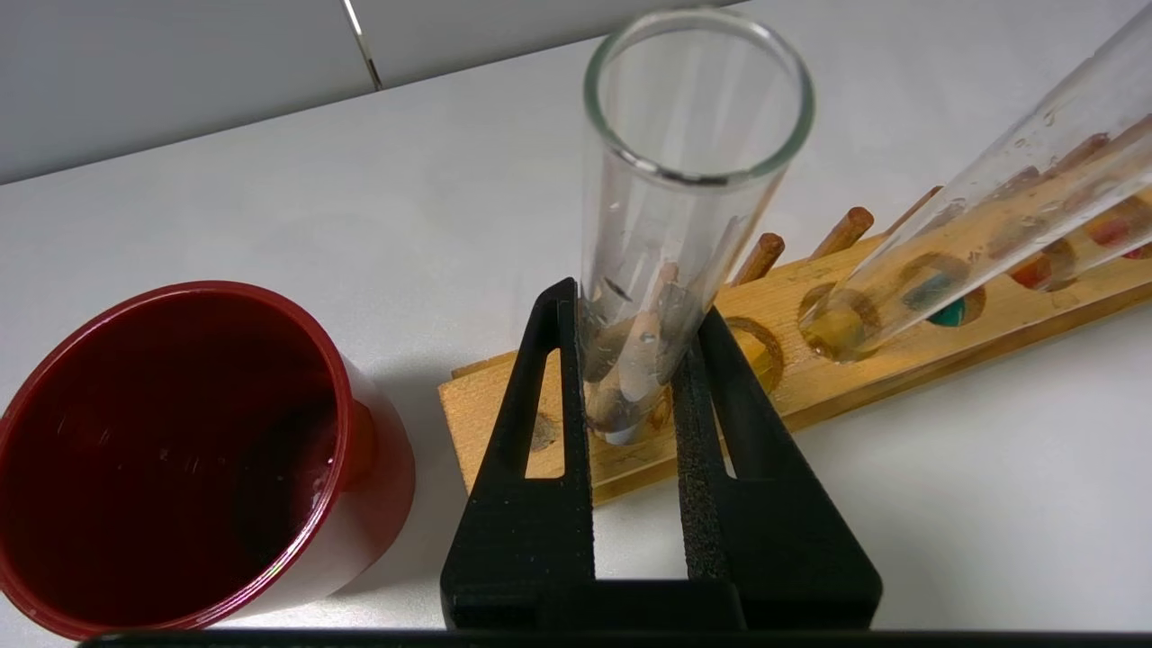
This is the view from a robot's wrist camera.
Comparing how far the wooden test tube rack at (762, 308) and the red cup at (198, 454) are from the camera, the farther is the red cup.
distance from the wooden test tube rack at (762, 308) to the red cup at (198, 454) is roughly 17.7 cm
